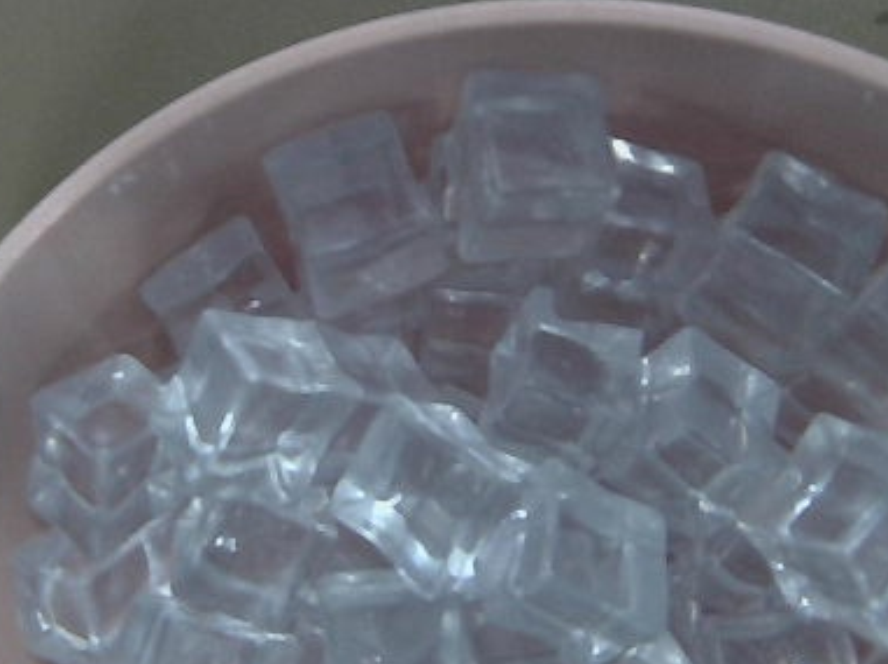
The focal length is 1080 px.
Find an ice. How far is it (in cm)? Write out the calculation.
Position in the image: (367, 231)
Opposite edges: (327, 126), (388, 300)
Size in pixels = sqrt((388 - 327)**2 + (300 - 126)**2) = 184 px
Physical size ~ 3.0 cm
Distance = focal length * physical size / size in pixels = 1080 * 3.0 / 184 = 17.6 cm
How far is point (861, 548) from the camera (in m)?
0.158
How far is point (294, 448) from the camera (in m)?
0.171
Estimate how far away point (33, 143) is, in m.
0.259
